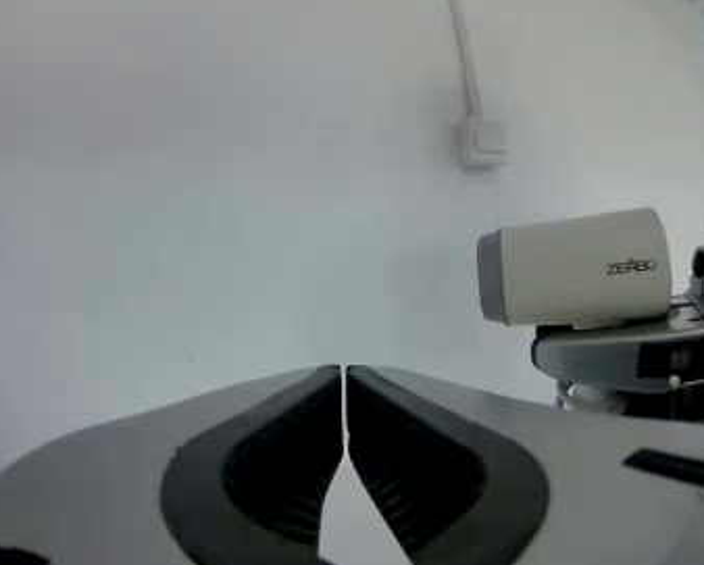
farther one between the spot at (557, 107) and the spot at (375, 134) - The spot at (557, 107)
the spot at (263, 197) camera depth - 44.6 centimeters
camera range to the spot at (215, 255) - 44.0 centimeters
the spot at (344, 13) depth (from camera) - 43.8 centimeters
